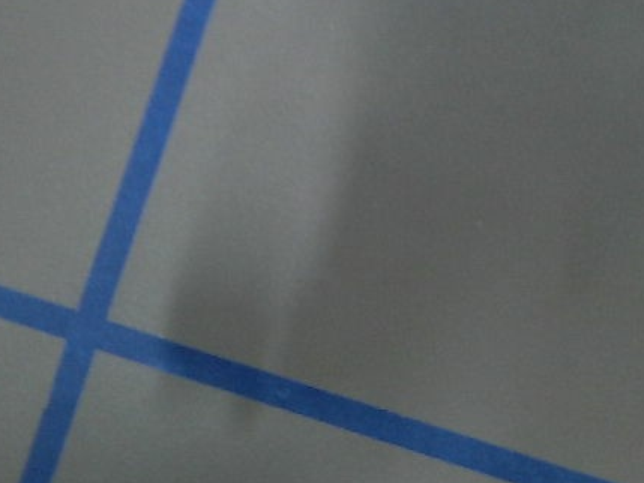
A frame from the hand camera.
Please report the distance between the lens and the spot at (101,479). It's 22.9 cm away.
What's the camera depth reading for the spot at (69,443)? That's 22.9 cm.
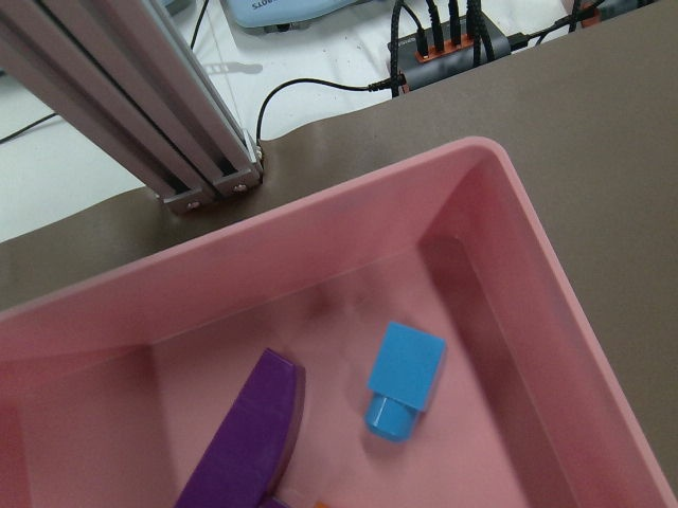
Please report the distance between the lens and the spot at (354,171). It's 32.9 cm away.
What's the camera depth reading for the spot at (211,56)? That's 50.4 cm.
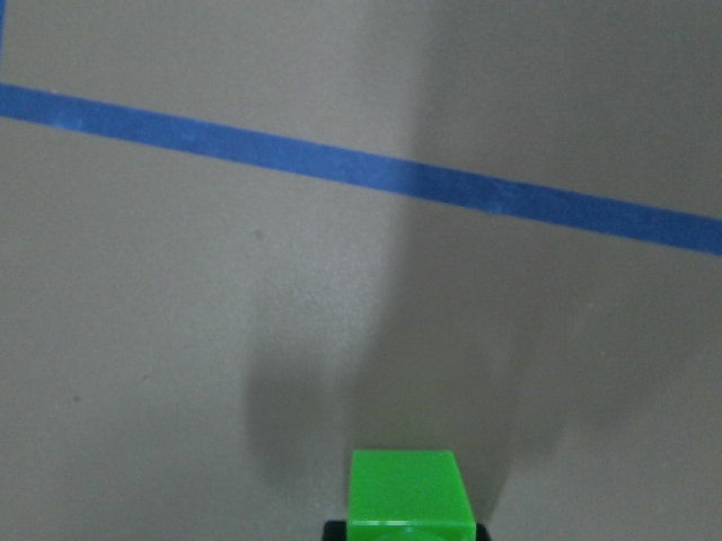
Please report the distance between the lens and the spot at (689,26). It's 14.3 cm away.
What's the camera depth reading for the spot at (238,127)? That's 15.5 cm.
